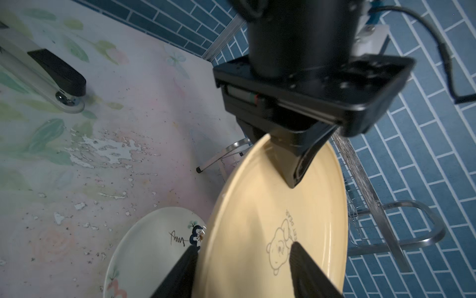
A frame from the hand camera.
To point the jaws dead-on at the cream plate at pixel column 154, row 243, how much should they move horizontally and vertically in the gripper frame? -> Left: 15.4 cm, then down: 17.7 cm.
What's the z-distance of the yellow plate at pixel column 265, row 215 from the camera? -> 12.4 cm.
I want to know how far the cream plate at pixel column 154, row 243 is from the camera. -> 29.8 cm.
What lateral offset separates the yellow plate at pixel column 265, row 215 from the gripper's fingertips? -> Right: 1.8 cm.
